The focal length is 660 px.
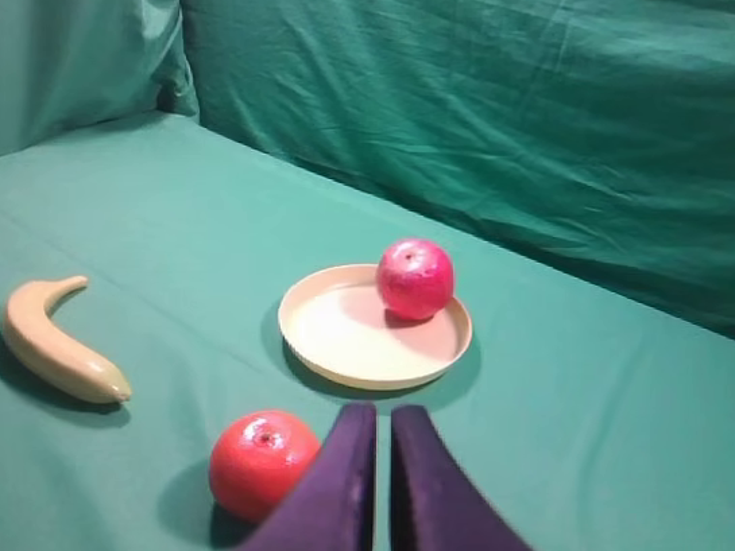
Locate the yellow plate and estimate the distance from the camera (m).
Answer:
(352,344), 0.648 m

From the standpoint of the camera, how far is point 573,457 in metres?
0.548

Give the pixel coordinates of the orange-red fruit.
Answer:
[262, 461]

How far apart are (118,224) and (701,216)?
2.187ft

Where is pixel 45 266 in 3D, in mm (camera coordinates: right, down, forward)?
(-346, -10, 727)

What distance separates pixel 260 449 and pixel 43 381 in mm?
253

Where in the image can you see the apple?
[416,279]

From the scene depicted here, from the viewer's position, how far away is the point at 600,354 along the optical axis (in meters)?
0.666

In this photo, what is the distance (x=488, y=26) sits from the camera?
76.4 centimetres

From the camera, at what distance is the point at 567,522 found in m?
0.496

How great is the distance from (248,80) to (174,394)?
59.4 cm

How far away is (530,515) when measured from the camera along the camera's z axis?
498 millimetres

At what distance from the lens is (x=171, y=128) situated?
3.567 ft

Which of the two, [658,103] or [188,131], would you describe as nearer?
[658,103]

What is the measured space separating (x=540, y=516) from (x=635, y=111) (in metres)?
0.440

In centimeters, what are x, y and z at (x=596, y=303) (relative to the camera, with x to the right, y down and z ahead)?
(25.6, 3.2, 74.3)

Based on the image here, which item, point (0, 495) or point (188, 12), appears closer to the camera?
point (0, 495)

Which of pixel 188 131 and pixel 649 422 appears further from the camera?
pixel 188 131

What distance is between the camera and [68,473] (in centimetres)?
50.0

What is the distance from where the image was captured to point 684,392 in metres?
0.628
